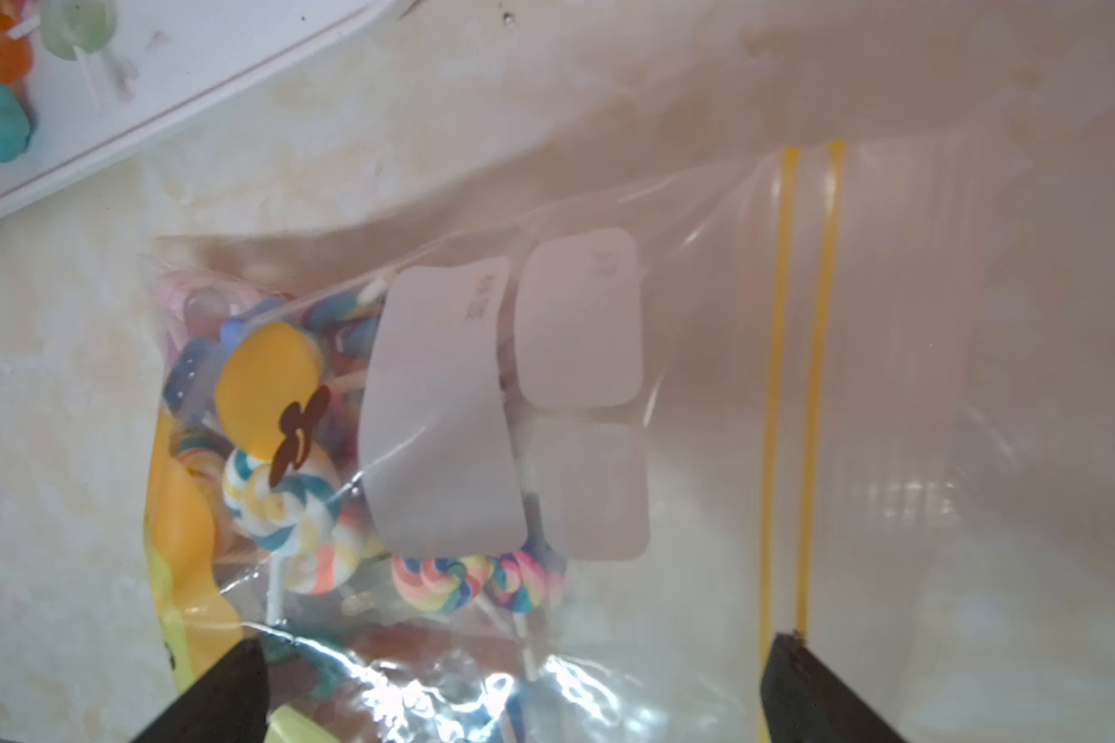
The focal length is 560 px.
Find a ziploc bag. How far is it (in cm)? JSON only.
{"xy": [442, 378], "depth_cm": 10.0}
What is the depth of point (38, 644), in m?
0.259
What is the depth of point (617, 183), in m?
0.128
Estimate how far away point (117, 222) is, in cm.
18.8
